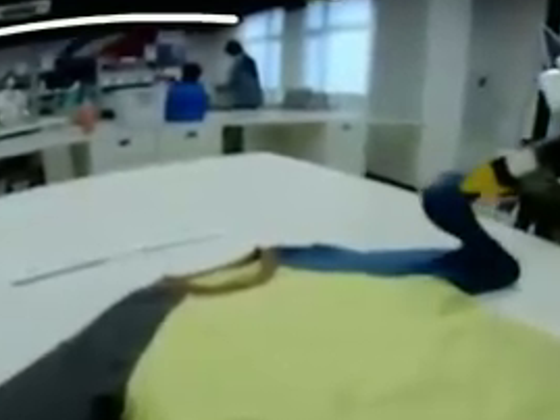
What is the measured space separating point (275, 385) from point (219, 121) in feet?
8.37

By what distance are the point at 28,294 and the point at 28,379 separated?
17.7 cm

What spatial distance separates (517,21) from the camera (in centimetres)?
393.9

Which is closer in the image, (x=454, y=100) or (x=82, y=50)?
(x=454, y=100)

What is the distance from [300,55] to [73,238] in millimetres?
5324

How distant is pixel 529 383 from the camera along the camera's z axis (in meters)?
0.28

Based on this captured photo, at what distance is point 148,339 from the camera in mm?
348

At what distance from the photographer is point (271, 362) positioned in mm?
320

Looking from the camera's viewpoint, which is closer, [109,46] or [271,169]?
[271,169]

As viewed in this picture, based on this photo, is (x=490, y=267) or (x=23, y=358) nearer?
(x=23, y=358)

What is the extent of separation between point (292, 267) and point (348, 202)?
31.5 centimetres

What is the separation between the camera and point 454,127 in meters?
4.26

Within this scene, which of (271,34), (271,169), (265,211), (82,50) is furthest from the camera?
(271,34)

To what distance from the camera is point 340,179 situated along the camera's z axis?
958 mm

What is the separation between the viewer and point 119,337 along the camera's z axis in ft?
1.14

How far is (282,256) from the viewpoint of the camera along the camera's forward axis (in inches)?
20.26

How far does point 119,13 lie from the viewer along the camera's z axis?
5.14 meters

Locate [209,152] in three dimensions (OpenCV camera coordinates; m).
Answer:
(-0.426, -0.356, 2.647)

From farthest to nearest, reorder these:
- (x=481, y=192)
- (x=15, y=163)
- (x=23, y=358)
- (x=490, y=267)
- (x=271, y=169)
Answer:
(x=15, y=163), (x=271, y=169), (x=490, y=267), (x=481, y=192), (x=23, y=358)

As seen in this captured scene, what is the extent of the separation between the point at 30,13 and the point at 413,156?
487.1 cm

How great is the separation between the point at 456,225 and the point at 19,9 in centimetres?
591.3

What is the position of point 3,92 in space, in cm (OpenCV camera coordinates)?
(-328.4, -160.2, 442.7)

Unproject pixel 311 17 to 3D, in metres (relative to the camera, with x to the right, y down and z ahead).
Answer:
(0.339, -2.503, 5.295)
